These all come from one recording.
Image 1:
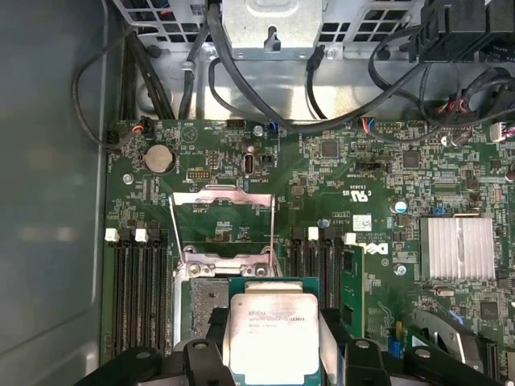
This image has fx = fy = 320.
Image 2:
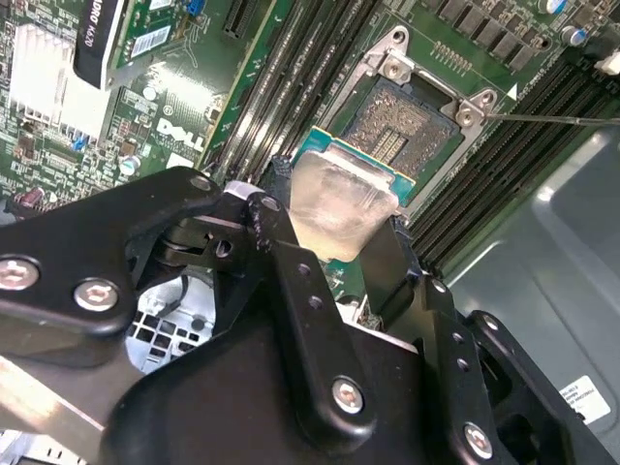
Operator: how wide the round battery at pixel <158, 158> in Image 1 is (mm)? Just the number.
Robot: 23
